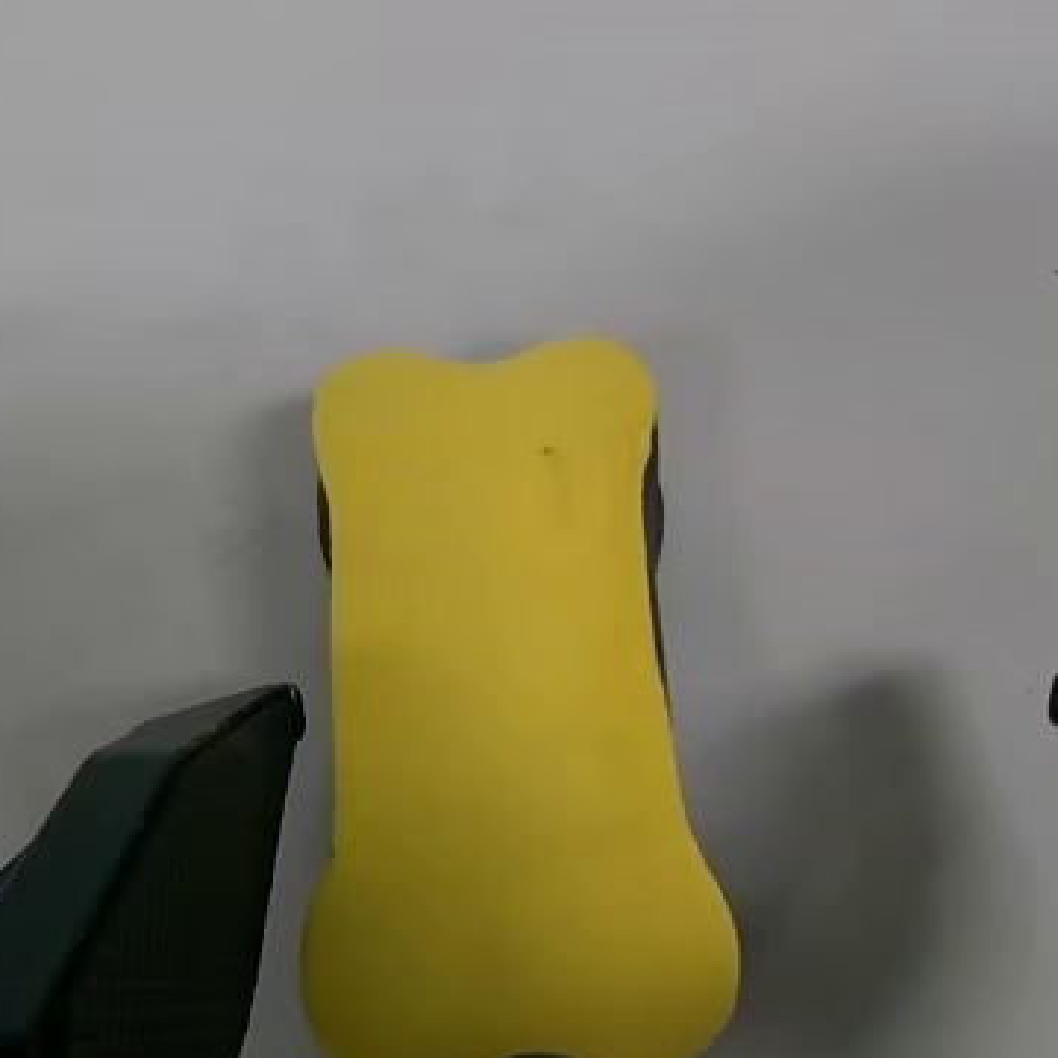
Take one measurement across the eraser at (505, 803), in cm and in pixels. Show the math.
Actual size ≈ 6.1 cm
Edge pixels: (464, 362), (529, 1056)
Size in the image = √((529 - 464)² + (1056 - 362)²) = 697 px
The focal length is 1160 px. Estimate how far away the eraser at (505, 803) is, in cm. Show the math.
Distance from the camera = focal length · actual size / size in the image = 1160 · 6.1 / 697 = 10.2 cm
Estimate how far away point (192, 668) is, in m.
0.117
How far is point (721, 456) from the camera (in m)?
0.124
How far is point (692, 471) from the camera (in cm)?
12.3
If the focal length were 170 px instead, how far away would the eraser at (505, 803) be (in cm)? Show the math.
Distance from the camera = focal length · actual size / size in the image = 170 · 6.1 / 697 = 1.5 cm
